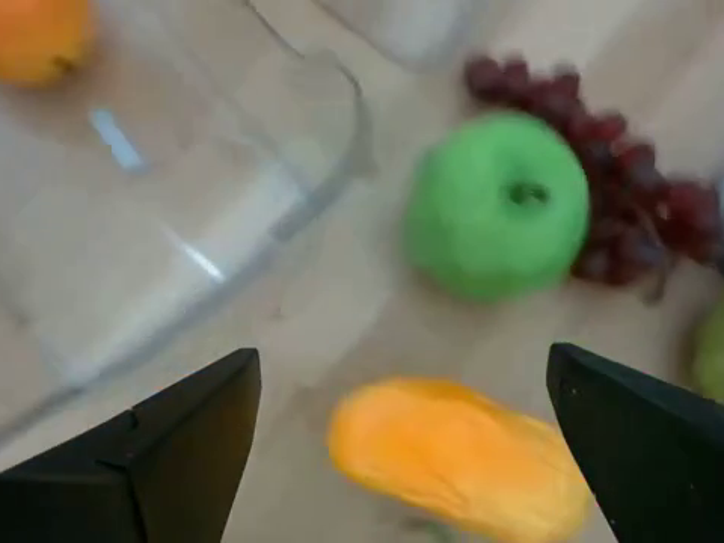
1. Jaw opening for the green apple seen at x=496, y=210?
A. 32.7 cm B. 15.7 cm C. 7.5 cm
C
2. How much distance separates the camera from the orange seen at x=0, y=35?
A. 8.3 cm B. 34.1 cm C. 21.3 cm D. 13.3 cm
C
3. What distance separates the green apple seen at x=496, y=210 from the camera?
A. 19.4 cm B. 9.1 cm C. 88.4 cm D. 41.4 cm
A
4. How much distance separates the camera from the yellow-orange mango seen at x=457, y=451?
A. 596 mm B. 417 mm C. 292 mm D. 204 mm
D
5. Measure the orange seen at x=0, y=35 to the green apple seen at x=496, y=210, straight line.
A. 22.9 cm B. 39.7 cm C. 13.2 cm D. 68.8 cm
A
